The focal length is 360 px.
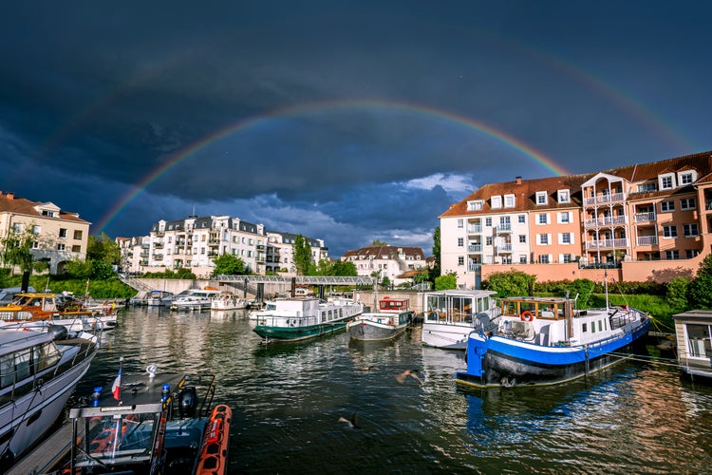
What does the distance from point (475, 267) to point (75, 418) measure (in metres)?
57.6

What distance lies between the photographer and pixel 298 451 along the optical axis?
12898 millimetres

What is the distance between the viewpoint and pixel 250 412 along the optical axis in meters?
16.5

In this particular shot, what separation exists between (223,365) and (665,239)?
181 ft

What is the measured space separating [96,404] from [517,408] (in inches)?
686

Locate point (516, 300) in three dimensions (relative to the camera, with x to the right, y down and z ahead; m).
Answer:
(11.42, 4.48, 25.62)

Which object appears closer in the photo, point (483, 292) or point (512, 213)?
point (483, 292)

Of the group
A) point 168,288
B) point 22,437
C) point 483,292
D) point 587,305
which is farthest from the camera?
point 168,288

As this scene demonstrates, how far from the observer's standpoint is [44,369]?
559 inches

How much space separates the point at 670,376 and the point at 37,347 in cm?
3358

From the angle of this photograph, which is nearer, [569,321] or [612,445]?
[612,445]

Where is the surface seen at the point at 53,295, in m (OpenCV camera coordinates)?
(-33.64, 6.50, 40.16)

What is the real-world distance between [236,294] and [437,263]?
1728 inches

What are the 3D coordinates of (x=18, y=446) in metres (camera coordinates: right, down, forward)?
(-10.97, 6.77, 11.73)

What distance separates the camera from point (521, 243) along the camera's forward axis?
57156 millimetres

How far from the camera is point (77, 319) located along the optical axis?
3725 centimetres

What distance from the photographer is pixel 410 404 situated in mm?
17906

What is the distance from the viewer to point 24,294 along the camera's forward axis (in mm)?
40469

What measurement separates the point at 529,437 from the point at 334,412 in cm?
820

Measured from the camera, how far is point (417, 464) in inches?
484

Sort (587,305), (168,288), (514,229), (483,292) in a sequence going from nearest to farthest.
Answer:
(483,292) < (587,305) < (514,229) < (168,288)

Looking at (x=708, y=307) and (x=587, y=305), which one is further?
(x=587, y=305)

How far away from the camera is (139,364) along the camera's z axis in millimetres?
25047
